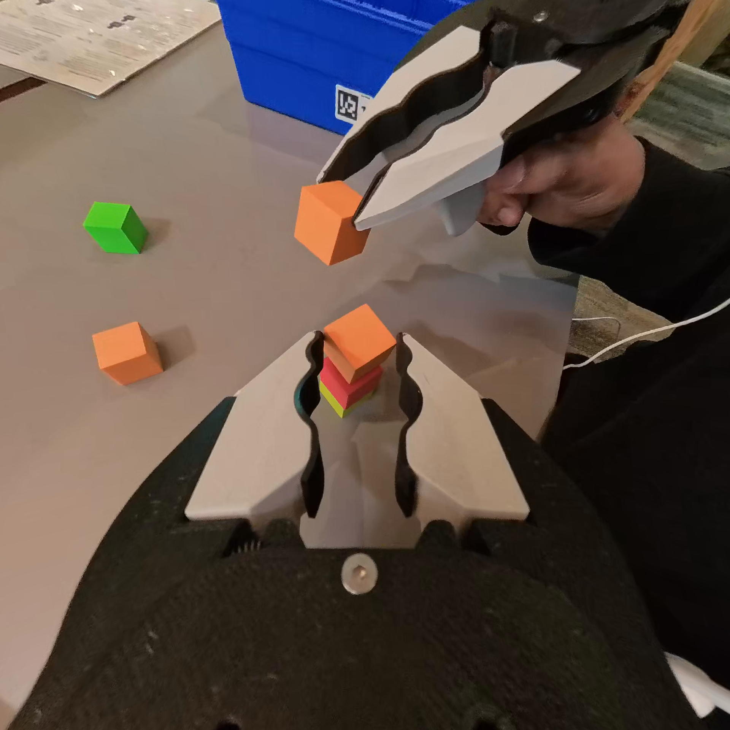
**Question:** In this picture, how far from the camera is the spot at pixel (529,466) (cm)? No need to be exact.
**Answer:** 7 centimeters.

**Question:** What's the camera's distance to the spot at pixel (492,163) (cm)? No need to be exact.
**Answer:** 13 centimeters.

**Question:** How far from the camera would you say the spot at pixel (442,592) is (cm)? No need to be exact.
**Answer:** 5 centimeters.

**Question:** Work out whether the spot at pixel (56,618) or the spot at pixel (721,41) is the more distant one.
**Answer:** The spot at pixel (721,41).

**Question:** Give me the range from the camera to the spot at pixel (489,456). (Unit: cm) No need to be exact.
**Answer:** 8 centimeters.

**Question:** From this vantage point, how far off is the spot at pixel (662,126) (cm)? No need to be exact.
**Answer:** 207 centimeters.

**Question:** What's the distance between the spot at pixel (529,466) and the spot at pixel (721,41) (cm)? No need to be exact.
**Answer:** 453 centimeters.

